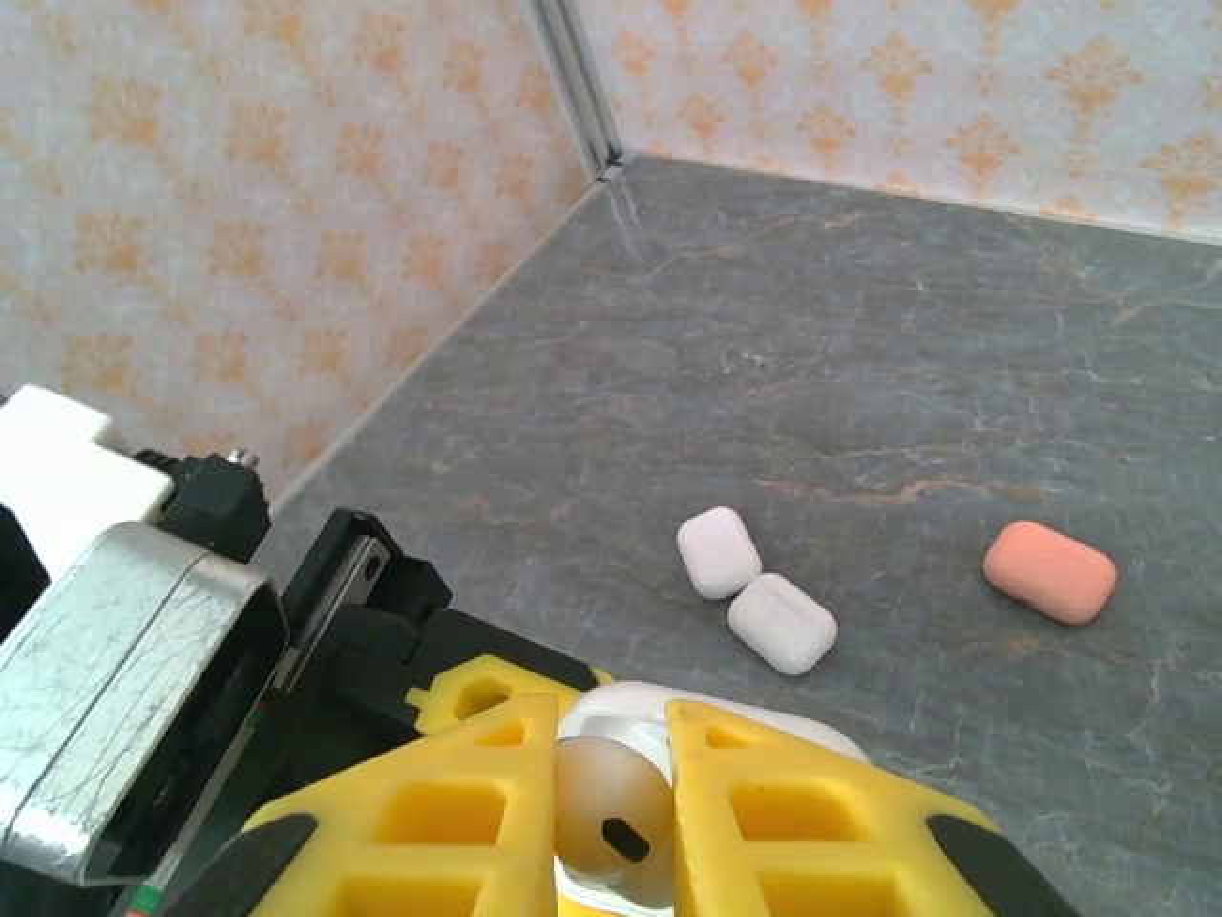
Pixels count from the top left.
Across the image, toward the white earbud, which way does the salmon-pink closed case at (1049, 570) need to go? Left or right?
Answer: Left.
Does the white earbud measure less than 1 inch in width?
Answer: No.
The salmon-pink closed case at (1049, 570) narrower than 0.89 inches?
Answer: No.
